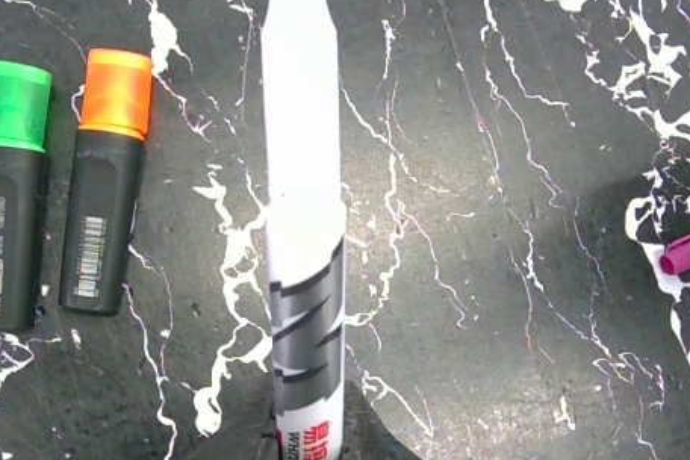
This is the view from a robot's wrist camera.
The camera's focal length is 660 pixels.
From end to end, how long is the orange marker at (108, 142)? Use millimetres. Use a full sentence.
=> The physical length of the orange marker at (108, 142) comes to roughly 106 millimetres.
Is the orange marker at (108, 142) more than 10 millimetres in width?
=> Yes
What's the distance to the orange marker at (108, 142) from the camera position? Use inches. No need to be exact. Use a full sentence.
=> From where the picture was taken, the orange marker at (108, 142) is about 10 inches away.
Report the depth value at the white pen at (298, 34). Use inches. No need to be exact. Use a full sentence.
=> The white pen at (298, 34) is at a depth of 3 inches.
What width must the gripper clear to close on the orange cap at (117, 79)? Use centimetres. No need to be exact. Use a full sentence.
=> The physical width of the orange cap at (117, 79) comes out to 3 centimetres.
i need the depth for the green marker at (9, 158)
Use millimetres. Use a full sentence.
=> The depth of the green marker at (9, 158) is 260 millimetres.
